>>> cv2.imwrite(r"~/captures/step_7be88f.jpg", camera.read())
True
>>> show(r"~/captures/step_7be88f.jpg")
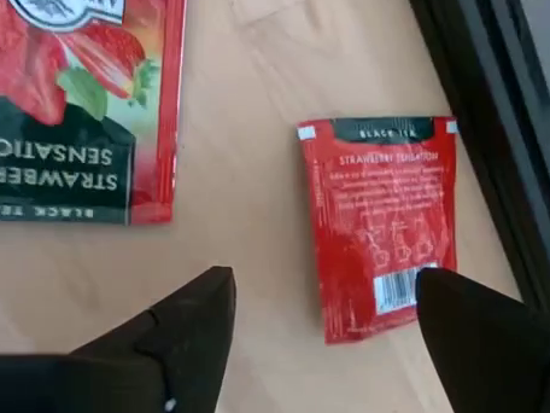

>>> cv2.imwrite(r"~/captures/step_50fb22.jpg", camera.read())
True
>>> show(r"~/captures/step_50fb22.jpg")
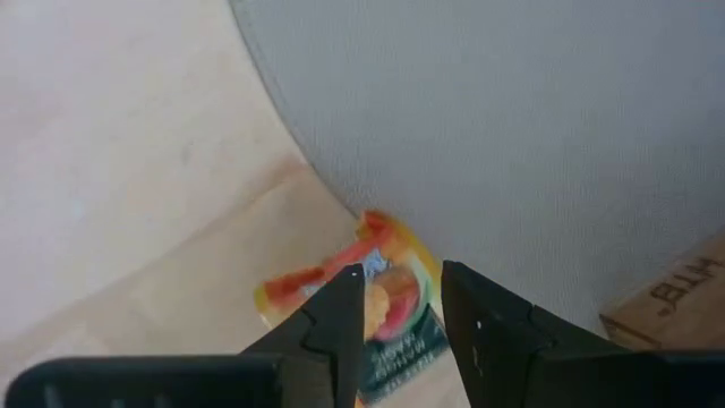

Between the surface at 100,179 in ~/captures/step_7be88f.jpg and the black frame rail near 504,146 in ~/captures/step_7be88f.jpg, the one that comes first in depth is the surface at 100,179 in ~/captures/step_7be88f.jpg.
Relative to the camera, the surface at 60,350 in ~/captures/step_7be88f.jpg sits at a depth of 10.8 cm.
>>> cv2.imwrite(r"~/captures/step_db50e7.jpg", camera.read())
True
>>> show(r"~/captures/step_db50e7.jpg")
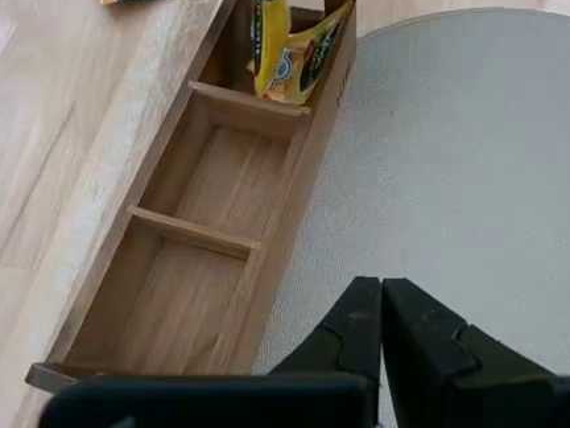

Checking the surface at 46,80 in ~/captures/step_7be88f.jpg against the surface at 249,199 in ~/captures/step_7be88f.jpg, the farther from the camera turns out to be the surface at 249,199 in ~/captures/step_7be88f.jpg.
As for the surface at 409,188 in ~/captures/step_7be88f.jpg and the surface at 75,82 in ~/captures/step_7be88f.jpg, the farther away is the surface at 409,188 in ~/captures/step_7be88f.jpg.
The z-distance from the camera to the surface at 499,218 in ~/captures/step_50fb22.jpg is 15.1 cm.
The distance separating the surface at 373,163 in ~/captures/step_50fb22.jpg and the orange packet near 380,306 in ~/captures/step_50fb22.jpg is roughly 5.3 cm.
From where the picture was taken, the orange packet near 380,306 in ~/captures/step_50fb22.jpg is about 13.6 cm away.
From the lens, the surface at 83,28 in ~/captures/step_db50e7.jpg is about 32.8 cm away.
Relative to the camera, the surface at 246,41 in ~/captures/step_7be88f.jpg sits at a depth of 12.1 cm.
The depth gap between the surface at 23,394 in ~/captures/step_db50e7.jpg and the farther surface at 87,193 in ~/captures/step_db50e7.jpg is 3.7 cm.
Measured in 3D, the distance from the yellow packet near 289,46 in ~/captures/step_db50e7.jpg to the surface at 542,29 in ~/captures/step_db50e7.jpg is 18.9 cm.
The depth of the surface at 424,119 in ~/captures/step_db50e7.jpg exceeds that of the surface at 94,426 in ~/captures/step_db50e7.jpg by 22.6 cm.
